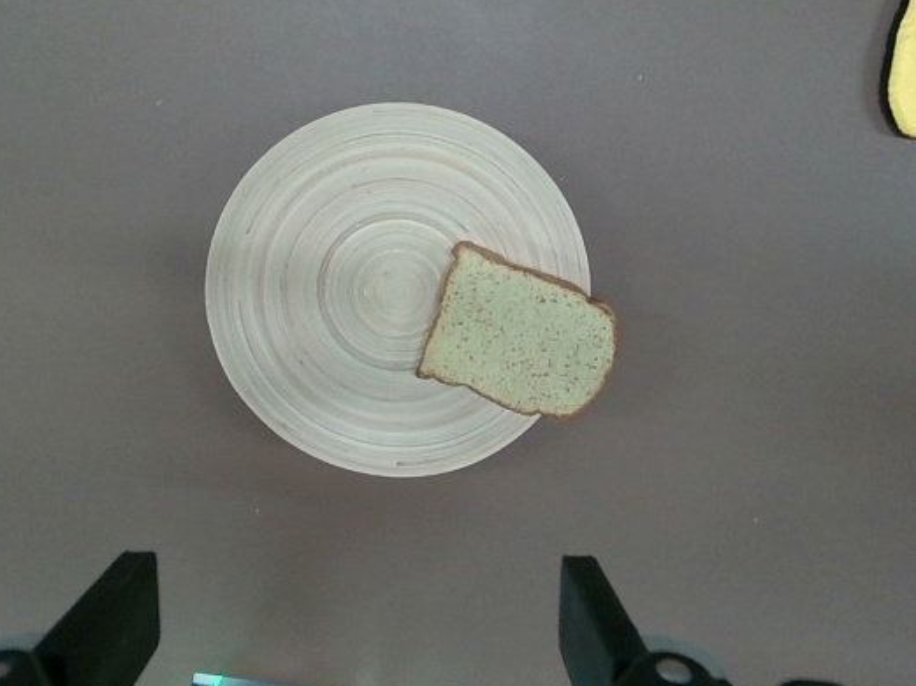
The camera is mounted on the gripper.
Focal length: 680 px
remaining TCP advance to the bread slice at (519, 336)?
0.369 m forward.
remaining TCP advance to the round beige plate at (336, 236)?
0.392 m forward.
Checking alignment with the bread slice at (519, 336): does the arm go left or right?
right
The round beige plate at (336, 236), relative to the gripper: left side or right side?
left
